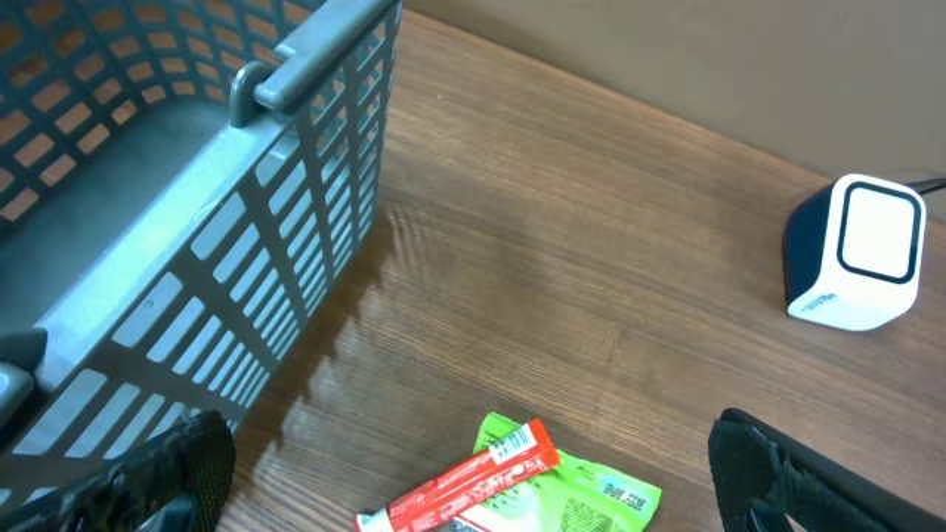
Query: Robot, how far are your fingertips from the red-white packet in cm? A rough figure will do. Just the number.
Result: 26
